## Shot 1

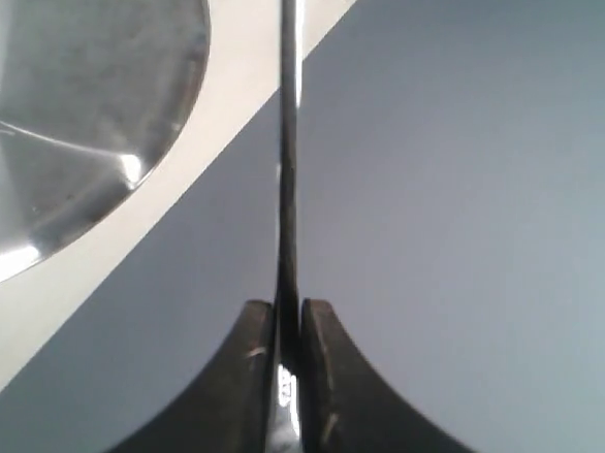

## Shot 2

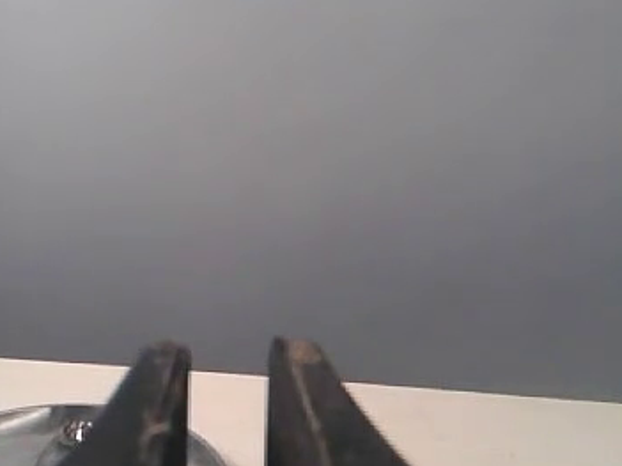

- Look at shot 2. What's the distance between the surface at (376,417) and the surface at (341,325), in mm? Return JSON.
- {"result_mm": 205}
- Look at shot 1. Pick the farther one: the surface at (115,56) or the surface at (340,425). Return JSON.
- {"result": "surface at (115,56)"}
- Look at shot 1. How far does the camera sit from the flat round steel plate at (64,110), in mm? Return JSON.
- {"result_mm": 276}
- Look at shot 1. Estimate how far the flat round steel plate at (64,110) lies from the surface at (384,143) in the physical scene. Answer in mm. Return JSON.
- {"result_mm": 313}
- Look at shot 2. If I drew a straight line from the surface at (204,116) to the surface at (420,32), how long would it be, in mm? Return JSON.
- {"result_mm": 218}
